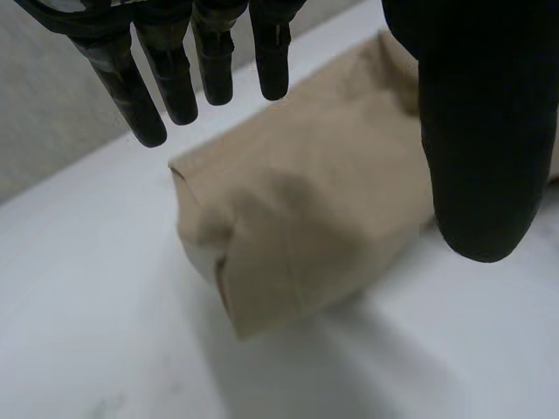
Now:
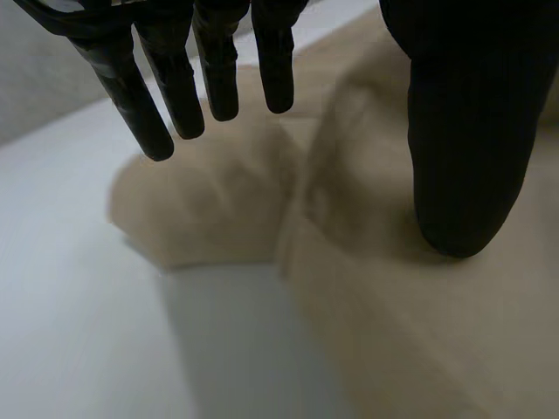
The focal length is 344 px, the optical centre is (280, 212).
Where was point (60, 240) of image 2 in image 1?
[124, 244]
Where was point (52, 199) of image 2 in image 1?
[111, 213]
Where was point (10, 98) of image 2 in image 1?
[65, 131]
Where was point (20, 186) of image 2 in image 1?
[82, 204]
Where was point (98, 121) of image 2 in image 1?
[138, 146]
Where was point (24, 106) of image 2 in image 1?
[76, 136]
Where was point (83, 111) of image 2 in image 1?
[123, 137]
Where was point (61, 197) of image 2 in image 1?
[118, 211]
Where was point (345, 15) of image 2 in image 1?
[349, 35]
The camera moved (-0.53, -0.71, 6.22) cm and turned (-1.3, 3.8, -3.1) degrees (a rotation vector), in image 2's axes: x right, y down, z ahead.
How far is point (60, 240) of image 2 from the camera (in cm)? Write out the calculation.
Match in image 1: (124, 244)
Lens distortion: small
Without the rotation = (124, 244) rotated by (1.3, -3.8, 3.1) degrees = (95, 228)
Disparity in x = 95 - 60 = 35 px
Pixels from centre = 95 - 280 = -185 px
Depth = (focal length * move right - pixels from centre * move ahead) / disparity = (344 * (-0.53) - (-185) * 6.22) / 35 = (-182.32 - (-1150.7)) / 35 = 968.38 / 35 = 27.7 cm
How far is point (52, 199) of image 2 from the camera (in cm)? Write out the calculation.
Match in image 1: (111, 213)
Lens distortion: small
Without the rotation = (111, 213) rotated by (1.3, -3.8, 3.1) degrees = (82, 195)
Disparity in x = 82 - 52 = 30 px
Pixels from centre = 82 - 280 = -198 px
Depth = (focal length * move right - pixels from centre * move ahead) / disparity = (344 * (-0.53) - (-198) * 6.22) / 30 = (-182.32 - (-1231.56)) / 30 = 1049.24 / 30 = 35.0 cm
